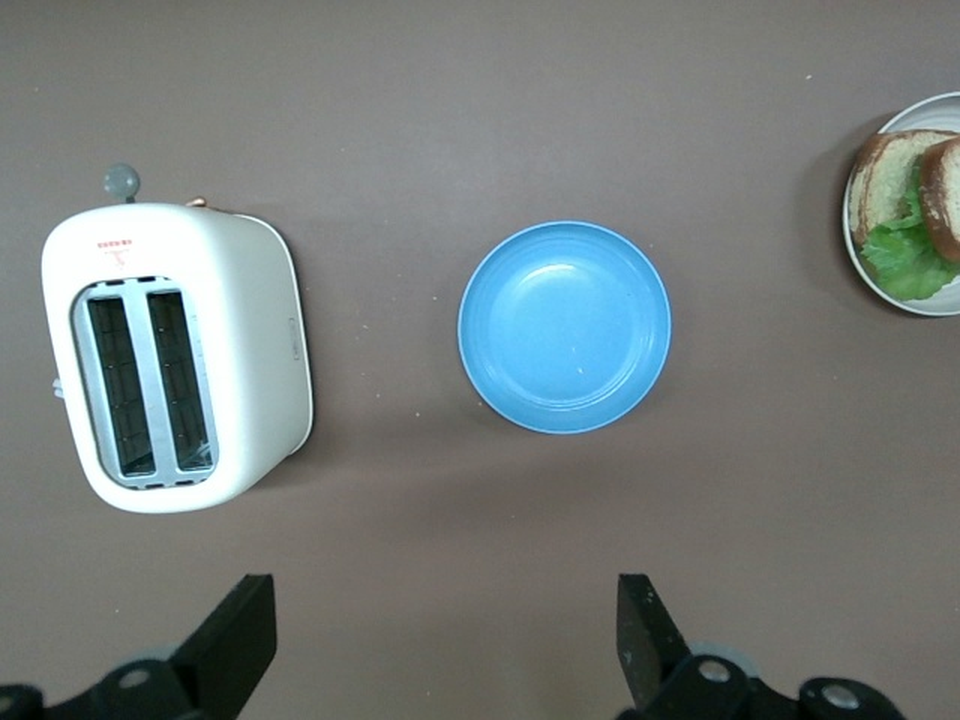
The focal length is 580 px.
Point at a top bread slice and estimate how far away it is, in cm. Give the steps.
Position in the image: (888, 156)
Edge pixels: (860, 152), (904, 187)
Size in the image = √((904 - 860)² + (187 - 152)²) = 56 px
Real size ≈ 4.9 cm
Depth = focal length · real size / size in the image = 580 · 4.9 / 56 = 50.8 cm
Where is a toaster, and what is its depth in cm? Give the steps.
Position in the image: (174, 315)
Edge pixels: (158, 203), (201, 508)
Size in the image = √((201 - 158)² + (508 - 203)²) = 308 px
Real size ≈ 21.6 cm
Depth = focal length · real size / size in the image = 580 · 21.6 / 308 = 40.7 cm
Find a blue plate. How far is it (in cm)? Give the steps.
Position in the image: (564, 311)
Edge pixels: (459, 327), (669, 327)
Size in the image = 669 - 459 = 210 px
Real size ≈ 19.7 cm
Depth = focal length · real size / size in the image = 580 · 19.7 / 210 = 54.4 cm
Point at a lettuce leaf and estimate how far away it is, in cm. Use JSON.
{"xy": [911, 269], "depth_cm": 52.7}
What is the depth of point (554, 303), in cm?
55.5
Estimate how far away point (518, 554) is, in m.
0.600
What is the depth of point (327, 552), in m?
0.598
